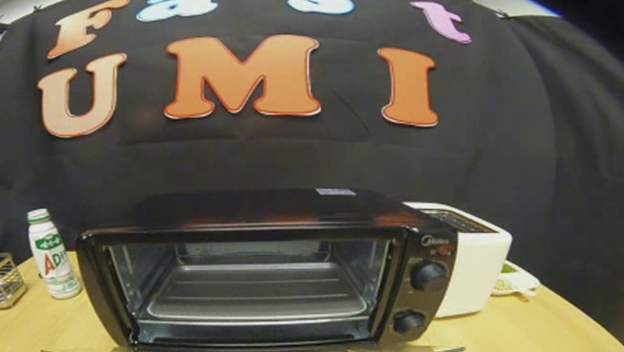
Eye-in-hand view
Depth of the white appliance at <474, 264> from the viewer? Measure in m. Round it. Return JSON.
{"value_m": 0.35}

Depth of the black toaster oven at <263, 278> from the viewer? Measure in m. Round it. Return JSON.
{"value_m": 0.37}

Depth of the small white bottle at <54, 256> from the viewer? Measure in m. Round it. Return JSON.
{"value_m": 0.36}

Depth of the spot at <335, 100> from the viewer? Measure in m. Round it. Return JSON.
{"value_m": 0.77}

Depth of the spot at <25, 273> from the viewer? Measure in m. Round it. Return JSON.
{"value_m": 0.43}

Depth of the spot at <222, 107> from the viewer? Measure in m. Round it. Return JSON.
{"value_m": 0.74}

